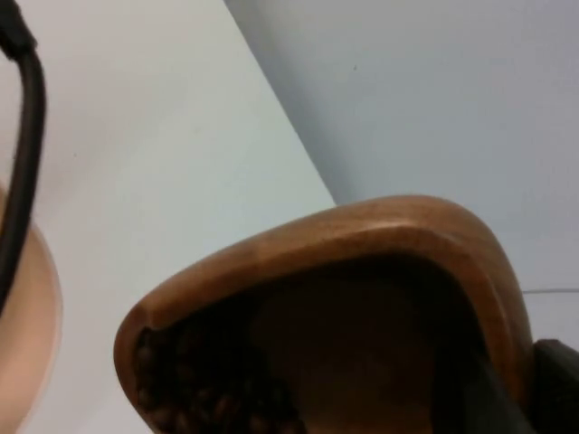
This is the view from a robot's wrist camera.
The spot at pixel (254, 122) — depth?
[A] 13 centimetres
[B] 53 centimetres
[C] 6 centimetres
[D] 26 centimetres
B

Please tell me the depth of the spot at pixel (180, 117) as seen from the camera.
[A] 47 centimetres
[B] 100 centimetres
A

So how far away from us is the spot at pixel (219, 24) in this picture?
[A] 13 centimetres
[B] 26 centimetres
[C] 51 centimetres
C

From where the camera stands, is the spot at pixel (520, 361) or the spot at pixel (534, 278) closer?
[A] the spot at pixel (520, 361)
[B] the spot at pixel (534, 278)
A

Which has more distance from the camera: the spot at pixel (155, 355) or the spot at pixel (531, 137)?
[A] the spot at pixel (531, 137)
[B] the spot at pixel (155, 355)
A

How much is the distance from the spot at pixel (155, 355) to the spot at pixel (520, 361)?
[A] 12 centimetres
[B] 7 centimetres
B

